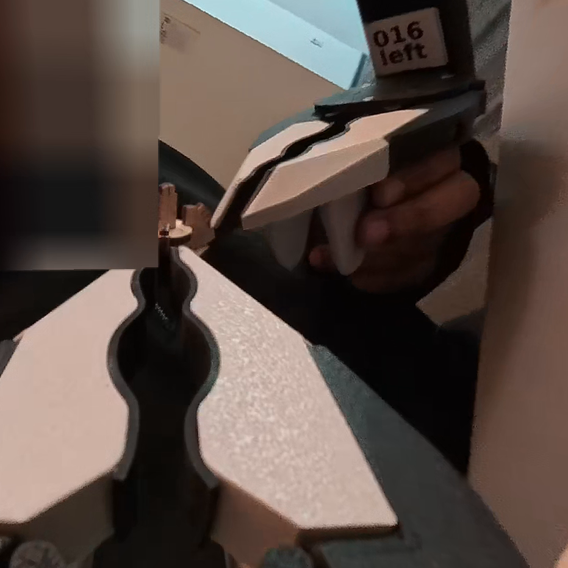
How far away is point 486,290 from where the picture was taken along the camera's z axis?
0.818 ft

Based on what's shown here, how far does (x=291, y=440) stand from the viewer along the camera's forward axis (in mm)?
77

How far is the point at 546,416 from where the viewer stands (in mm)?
187

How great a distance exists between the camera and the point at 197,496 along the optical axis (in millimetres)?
72

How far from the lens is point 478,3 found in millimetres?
3027

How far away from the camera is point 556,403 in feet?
0.611
